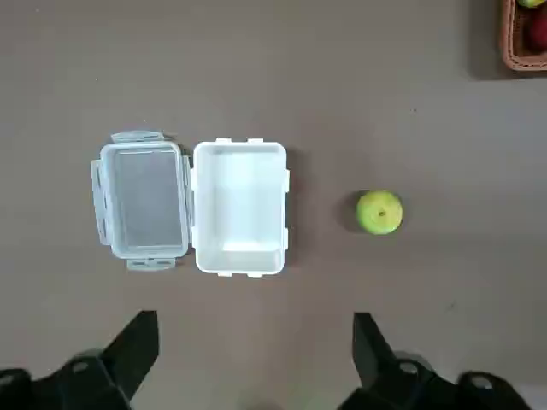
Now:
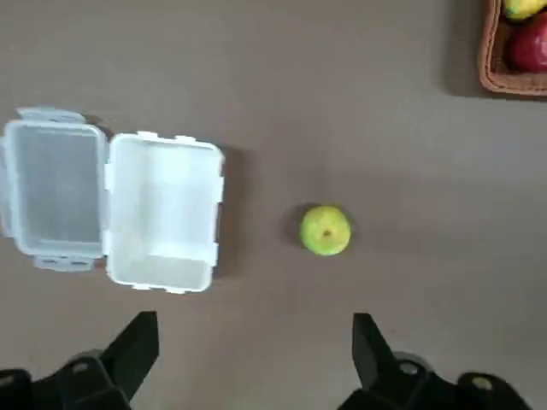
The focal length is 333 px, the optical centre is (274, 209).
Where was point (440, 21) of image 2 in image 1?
[460, 18]
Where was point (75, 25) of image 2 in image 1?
[152, 63]
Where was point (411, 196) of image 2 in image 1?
[453, 175]
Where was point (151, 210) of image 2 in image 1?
[223, 210]
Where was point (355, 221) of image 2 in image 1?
[404, 203]
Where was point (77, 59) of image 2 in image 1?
[154, 90]
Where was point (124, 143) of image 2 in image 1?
[203, 152]
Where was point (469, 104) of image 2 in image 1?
[496, 86]
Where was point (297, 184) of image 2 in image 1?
[348, 175]
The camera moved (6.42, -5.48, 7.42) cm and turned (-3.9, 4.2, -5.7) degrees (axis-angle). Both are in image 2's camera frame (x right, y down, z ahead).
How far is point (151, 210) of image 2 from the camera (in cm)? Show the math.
Same point in image 1: (223, 210)
Lens distortion: small
Without the rotation = (223, 210) rotated by (3.9, -4.2, 5.7) degrees = (199, 181)
Parallax in x = 199 - 151 = 48 px
Pixels from centre = 199 - 274 = -75 px
Depth = (focal length * move right - pixels from centre * move ahead) / parallax = (333 * 6.42 - (-75) * 7.42) / 48 = (2137.86 - (-556.5)) / 48 = 2694.36 / 48 = 56.1 cm
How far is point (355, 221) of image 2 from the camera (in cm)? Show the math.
Same point in image 1: (404, 203)
Lens distortion: small
Without the rotation = (404, 203) rotated by (3.9, -4.2, 5.7) degrees = (378, 192)
Parallax in y = 192 - 221 = -29 px
Pixels from centre = 192 - 209 = -17 px
Depth = (focal length * move down - pixels from centre * move ahead) / parallax = (333 * (-5.48) - (-17) * 7.42) / (-29) = (-1824.84 - (-126.14)) / (-29) = -1698.7 / (-29) = 58.6 cm
